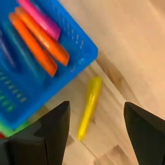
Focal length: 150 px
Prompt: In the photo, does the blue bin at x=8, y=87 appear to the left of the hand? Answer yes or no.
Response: Yes

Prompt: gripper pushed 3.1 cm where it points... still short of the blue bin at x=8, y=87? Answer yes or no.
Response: Yes

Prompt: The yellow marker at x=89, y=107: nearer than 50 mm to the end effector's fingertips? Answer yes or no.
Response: No

